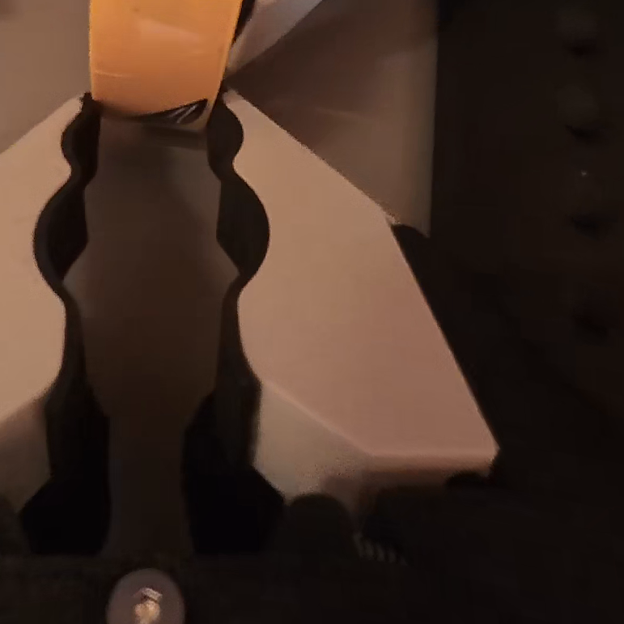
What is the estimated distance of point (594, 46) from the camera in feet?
0.542

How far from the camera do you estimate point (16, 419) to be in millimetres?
67

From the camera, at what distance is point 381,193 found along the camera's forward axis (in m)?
0.168

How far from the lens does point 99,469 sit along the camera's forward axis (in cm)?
14.4

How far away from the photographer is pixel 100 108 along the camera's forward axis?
0.120 m
